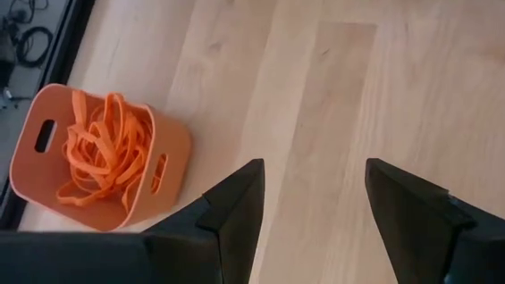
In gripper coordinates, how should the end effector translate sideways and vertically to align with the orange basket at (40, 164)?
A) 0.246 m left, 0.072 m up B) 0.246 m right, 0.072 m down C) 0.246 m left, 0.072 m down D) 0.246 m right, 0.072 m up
C) 0.246 m left, 0.072 m down
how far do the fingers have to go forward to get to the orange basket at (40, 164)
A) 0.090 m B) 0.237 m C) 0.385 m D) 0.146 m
D) 0.146 m
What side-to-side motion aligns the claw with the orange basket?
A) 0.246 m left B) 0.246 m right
A) 0.246 m left
